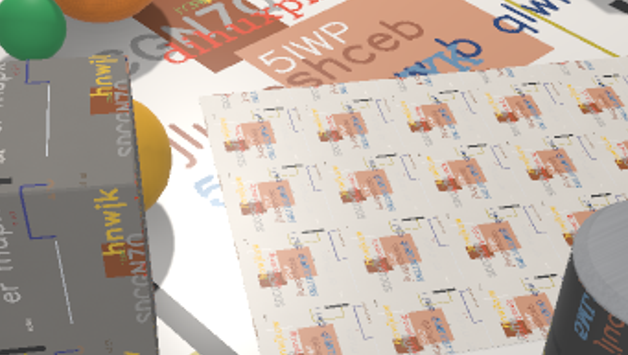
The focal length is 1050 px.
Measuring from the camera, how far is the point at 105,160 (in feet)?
1.115

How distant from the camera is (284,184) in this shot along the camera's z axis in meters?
0.539

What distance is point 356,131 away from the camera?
22.67 inches

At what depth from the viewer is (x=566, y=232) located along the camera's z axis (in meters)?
0.517

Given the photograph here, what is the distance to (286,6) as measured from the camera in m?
0.675

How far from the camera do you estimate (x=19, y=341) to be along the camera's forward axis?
1.205ft

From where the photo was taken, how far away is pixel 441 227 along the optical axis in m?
0.518
